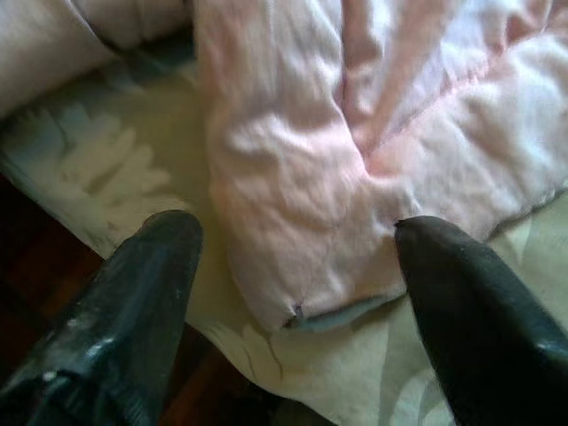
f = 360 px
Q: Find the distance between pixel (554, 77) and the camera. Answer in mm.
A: about 113 millimeters
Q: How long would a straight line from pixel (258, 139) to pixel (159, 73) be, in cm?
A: about 6.5 centimeters
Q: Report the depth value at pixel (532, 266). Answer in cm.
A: about 11.7 centimeters
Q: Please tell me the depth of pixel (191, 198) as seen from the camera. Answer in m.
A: about 0.131 meters
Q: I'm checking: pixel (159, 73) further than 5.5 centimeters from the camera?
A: yes
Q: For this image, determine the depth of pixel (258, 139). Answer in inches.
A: about 3.6 inches
